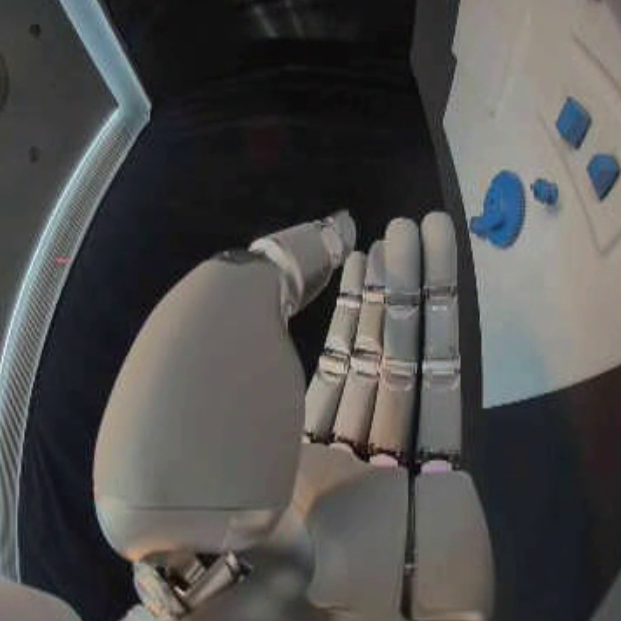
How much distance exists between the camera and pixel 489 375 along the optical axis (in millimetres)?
226

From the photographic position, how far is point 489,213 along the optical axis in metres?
0.199

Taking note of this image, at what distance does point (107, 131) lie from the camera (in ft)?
3.406

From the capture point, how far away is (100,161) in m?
1.011

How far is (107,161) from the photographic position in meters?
1.053

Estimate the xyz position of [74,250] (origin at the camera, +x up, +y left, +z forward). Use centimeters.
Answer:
(26.7, 129.8, 87.9)

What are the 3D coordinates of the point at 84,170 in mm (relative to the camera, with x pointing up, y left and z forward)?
(698, 1362, 924)

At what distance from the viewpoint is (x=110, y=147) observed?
42.06 inches

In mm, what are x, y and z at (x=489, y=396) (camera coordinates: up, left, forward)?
(-77, -202, 220)

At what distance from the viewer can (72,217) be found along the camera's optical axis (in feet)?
2.854

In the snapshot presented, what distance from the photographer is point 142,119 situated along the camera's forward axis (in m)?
1.266

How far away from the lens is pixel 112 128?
1.070 m
